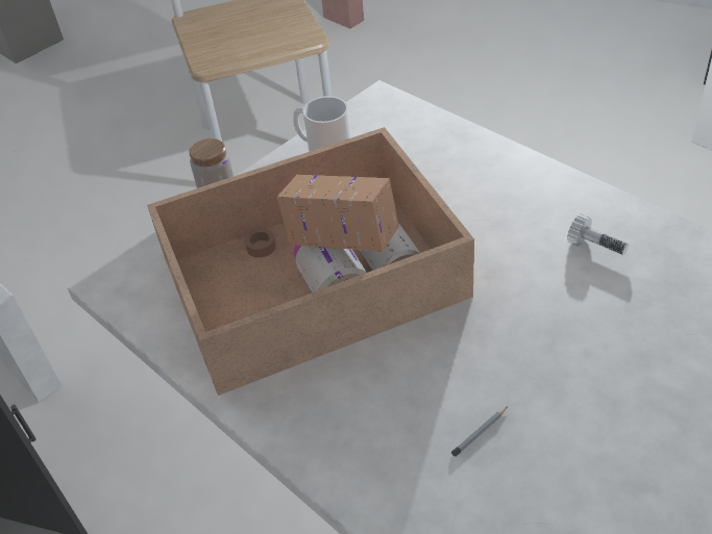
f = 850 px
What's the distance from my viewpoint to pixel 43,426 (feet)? 7.4
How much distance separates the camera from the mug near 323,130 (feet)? 4.7
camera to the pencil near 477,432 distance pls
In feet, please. 3.6
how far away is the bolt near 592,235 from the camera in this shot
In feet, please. 4.3
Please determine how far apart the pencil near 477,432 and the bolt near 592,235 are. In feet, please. 1.3
